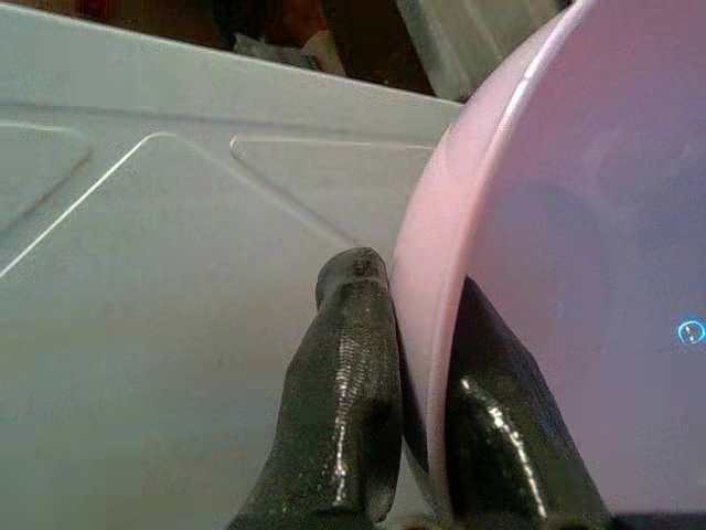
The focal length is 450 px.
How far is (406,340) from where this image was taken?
0.068 meters

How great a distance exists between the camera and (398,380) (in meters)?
0.063

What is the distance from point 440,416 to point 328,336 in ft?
0.062

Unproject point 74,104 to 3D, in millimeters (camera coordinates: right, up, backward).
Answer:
(-70, 39, -112)

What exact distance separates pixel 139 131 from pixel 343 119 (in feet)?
0.290

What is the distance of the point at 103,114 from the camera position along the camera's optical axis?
0.380 ft

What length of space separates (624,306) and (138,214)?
5.84 inches

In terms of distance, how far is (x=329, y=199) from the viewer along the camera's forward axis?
0.538 ft

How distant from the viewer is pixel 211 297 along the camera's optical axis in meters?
0.117

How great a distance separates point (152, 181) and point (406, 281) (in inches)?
3.20

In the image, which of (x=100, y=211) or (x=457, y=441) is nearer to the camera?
(x=457, y=441)

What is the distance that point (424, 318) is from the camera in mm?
64

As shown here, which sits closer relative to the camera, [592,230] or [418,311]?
[418,311]

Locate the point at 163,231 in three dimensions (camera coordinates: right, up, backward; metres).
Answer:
(-0.049, 0.007, -0.116)

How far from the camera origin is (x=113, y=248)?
0.106 meters

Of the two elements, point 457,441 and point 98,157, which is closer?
point 457,441

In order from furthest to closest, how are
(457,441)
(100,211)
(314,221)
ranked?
(314,221), (100,211), (457,441)

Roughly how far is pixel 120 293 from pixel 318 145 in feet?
0.309

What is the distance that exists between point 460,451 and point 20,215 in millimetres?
99

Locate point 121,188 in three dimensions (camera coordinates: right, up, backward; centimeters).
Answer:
(-5.8, 1.8, -11.2)

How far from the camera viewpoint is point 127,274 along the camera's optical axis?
0.106 m

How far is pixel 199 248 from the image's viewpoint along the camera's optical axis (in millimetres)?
120

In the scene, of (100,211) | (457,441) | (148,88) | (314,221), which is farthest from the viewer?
(314,221)
